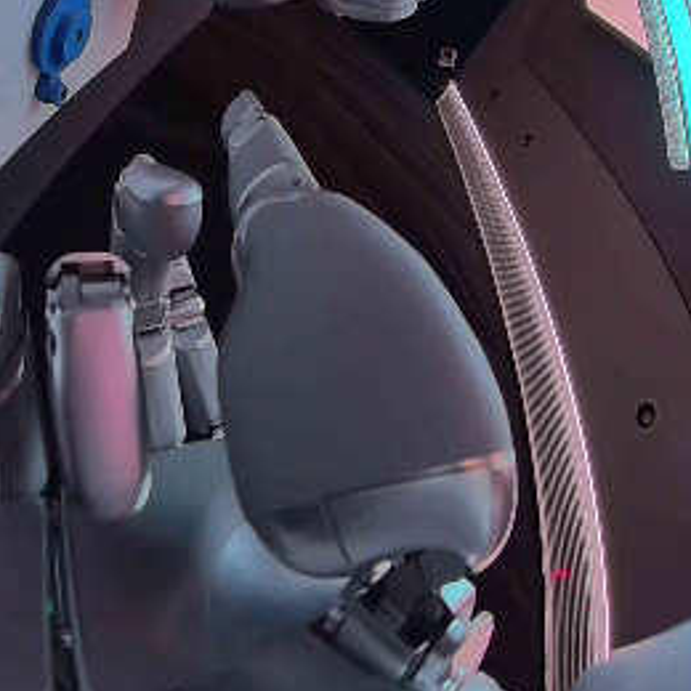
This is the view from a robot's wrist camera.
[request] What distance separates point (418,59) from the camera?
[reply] 2843 mm
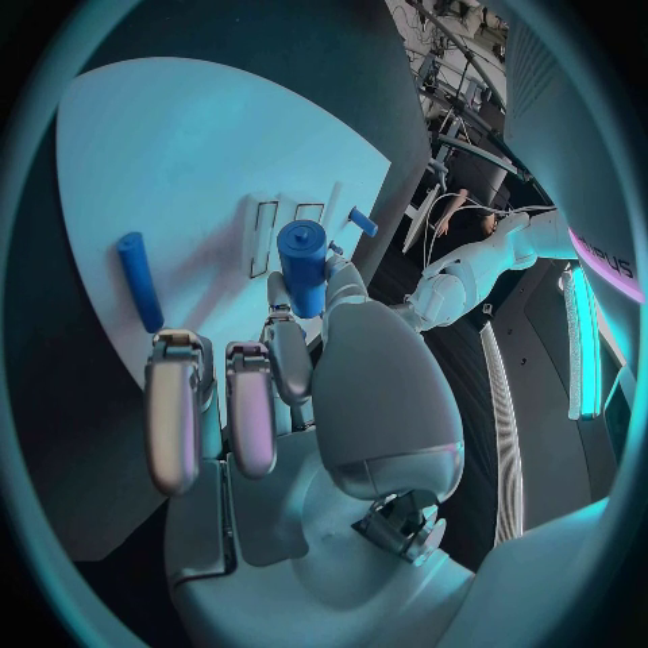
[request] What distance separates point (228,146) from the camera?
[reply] 80 mm
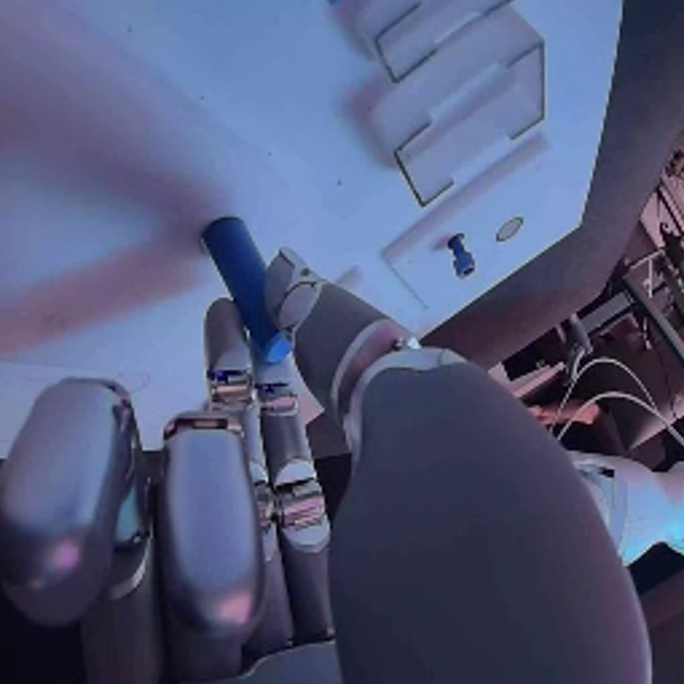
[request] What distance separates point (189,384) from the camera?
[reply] 235 mm
